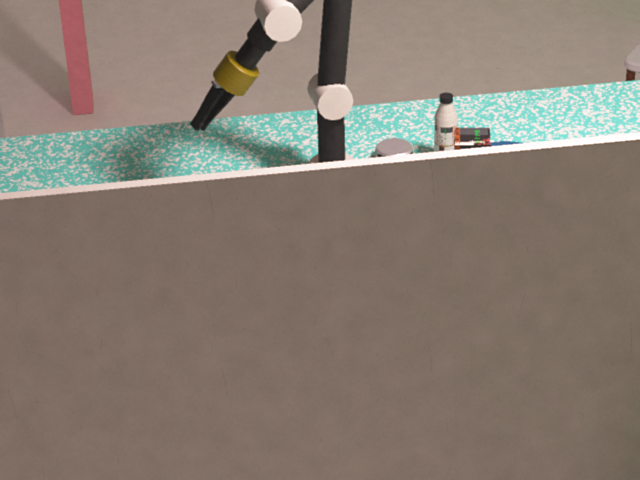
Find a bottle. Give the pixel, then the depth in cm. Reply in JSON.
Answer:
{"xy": [445, 124], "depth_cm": 337.8}

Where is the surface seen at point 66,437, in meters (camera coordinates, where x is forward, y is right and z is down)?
(2.700, -0.439, 0.342)

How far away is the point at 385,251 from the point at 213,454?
1.642 ft

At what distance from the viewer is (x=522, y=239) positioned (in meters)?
2.614

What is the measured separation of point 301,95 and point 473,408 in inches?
121.05

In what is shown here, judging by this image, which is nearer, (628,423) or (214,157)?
(628,423)

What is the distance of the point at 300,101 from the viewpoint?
18.674ft

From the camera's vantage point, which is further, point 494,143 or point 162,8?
point 162,8

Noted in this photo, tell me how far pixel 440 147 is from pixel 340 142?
0.753 feet

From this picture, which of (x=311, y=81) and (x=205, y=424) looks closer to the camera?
(x=205, y=424)

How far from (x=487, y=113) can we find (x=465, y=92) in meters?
2.096

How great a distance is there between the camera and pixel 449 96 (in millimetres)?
3365

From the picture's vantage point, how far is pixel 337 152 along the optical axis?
3.353 meters

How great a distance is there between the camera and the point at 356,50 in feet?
19.827

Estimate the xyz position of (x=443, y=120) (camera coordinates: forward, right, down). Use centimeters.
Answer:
(337.4, 26.7, -25.9)

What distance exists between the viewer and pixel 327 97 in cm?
326.2

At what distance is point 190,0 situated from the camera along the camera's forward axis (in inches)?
255.87

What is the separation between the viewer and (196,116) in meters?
3.238
